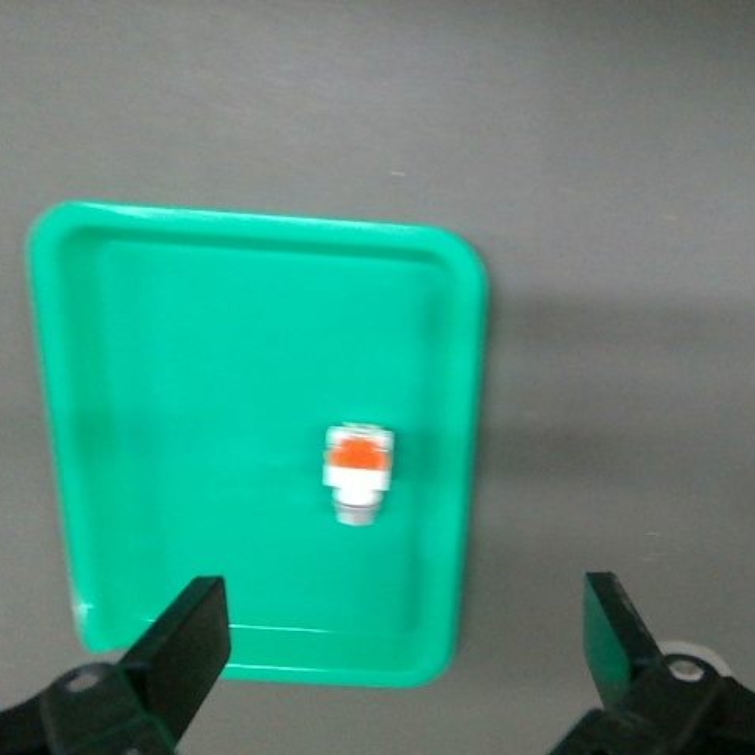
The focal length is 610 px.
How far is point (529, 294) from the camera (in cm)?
38.6
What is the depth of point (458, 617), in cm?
46.3
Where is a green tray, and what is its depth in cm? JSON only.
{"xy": [206, 337], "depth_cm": 39.2}
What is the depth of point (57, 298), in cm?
35.8
